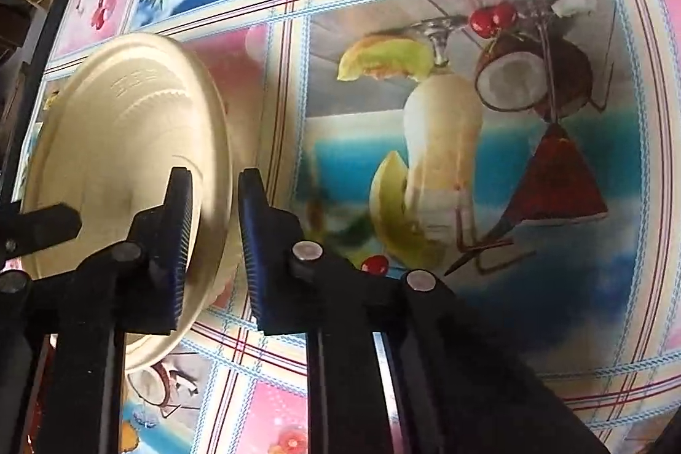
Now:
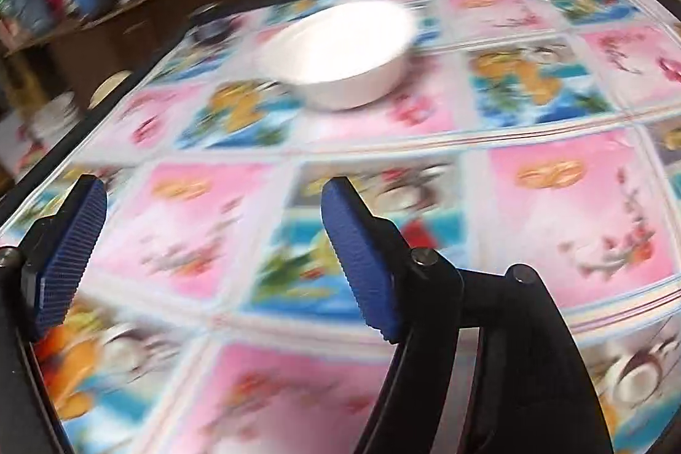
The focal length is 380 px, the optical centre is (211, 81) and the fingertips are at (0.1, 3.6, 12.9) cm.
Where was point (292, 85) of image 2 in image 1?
out of view
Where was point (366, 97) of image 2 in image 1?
out of view
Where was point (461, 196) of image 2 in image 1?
[634, 74]
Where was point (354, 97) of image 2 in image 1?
out of view
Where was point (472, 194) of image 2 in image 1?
[652, 69]
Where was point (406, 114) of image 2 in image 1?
out of view
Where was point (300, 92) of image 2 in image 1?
out of view
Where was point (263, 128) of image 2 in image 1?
out of view
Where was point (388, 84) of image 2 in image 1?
out of view
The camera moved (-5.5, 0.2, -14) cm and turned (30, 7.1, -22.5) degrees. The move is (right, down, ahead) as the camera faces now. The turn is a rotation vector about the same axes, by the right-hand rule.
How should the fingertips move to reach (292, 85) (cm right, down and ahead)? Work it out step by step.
Match in image 1: out of view, so can't triangulate
Estimated depth ≈ 32.1 cm
Right of the camera = (x - centre x) · depth / focal length = (292 - 211) · 32.1 / 380 = 6.8 cm
Down from the camera = (y - centre y) · depth / focal length = (85 - 81) · 32.1 / 380 = 0.3 cm
From the fingertips = (right, down, depth) - fingertips = (6.8, 0.3, 32.1) - (0.1, 3.6, 12.9) = (6.7, -3.3, 19.2) cm
Between the fingers? no
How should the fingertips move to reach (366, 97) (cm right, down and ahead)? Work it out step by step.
Match in image 1: out of view, so can't triangulate
Estimated depth ≈ 30.0 cm
Right of the camera ≈ 12.9 cm
Down from the camera ≈ 1.4 cm
From the fingertips = (right, down, depth) - fingertips = (12.9, 1.4, 30.0) - (0.1, 3.6, 12.9) = (12.8, -2.2, 17.1) cm
Between the fingers? no
